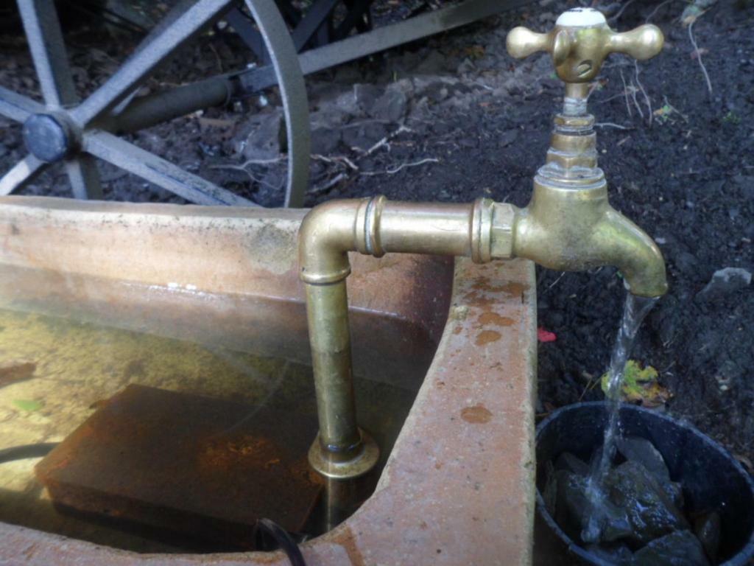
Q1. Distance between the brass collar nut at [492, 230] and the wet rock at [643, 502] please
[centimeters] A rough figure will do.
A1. I'd say 23 cm.

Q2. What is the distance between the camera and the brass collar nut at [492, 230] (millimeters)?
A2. Somewhere near 548 mm.

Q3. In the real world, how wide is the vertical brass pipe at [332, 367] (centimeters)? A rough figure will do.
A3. 2 cm or so.

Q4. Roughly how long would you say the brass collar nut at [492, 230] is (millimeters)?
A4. Best guess, 32 mm.

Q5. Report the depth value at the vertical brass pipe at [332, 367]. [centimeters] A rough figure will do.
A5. Its depth is about 59 cm.

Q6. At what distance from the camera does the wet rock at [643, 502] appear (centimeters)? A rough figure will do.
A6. Around 67 cm.

